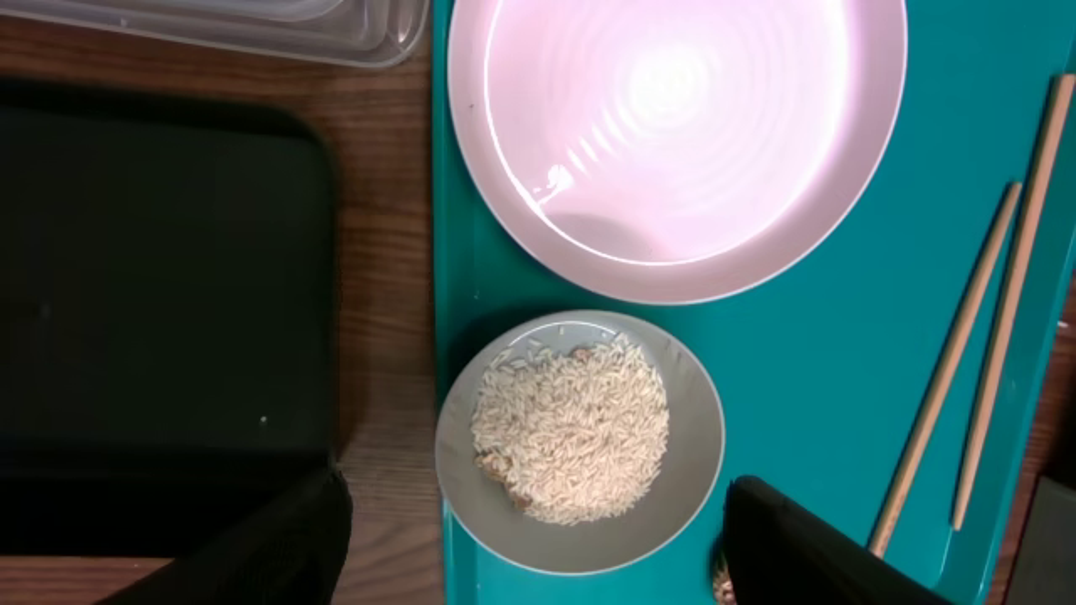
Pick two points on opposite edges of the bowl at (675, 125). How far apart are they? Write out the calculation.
Real size ≈ 17.8 cm
Edge pixels: (463, 152), (883, 152)
Apparent size = 883 - 463 = 420 px
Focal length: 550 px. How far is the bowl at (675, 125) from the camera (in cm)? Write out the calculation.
Distance from the camera = focal length * real size / apparent size = 550 * 17.8 / 420 = 23.3 cm
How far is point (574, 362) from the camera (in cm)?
25.5
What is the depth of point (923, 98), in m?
0.248
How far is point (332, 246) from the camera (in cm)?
24.1
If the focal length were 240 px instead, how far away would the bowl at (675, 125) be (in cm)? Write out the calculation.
Distance from the camera = focal length * real size / apparent size = 240 * 17.8 / 420 = 10.2 cm
